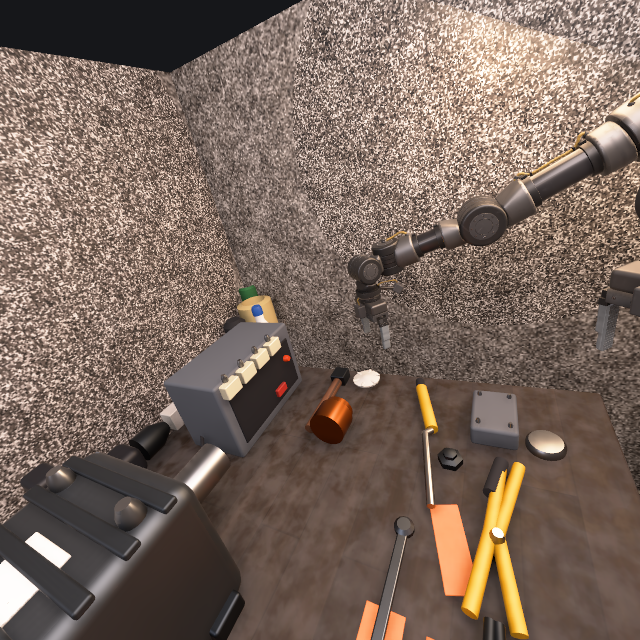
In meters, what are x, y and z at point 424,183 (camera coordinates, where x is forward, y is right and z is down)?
(1.042, 0.339, -0.442)

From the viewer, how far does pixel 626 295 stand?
1.341 ft

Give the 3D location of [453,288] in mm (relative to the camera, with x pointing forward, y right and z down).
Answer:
(1165, 483, -114)

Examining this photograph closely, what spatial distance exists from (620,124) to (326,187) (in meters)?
0.804

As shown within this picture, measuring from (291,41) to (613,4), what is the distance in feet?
2.681

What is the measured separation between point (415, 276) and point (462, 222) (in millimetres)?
467

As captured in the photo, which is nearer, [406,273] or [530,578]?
[530,578]

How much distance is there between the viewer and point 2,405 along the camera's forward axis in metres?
0.819

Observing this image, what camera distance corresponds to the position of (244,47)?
1077mm

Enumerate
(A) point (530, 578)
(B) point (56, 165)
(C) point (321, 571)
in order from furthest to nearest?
(B) point (56, 165) > (C) point (321, 571) > (A) point (530, 578)

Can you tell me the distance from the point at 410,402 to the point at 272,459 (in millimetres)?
384

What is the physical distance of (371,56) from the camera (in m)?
0.943

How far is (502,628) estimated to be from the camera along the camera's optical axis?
1.374 ft

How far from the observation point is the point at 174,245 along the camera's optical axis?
1255 mm

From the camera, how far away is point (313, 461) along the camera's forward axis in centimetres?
75.6

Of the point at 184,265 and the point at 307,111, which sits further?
the point at 184,265

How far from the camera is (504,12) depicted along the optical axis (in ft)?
2.588

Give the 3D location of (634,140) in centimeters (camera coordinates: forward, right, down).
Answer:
(59.3, 58.0, -33.1)

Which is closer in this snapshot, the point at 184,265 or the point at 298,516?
the point at 298,516

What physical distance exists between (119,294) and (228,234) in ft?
1.884

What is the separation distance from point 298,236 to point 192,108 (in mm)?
639

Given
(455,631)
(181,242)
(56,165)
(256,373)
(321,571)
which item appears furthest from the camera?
(181,242)

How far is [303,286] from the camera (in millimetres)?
1447
